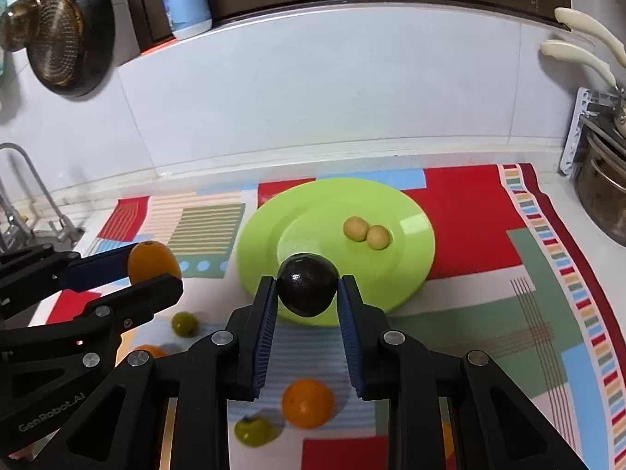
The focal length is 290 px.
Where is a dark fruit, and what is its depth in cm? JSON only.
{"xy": [309, 289], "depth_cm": 11.2}
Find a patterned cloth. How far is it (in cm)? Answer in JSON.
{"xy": [534, 259], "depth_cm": 24.7}
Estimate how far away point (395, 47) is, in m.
0.298
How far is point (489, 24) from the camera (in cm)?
25.5
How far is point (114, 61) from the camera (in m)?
0.313
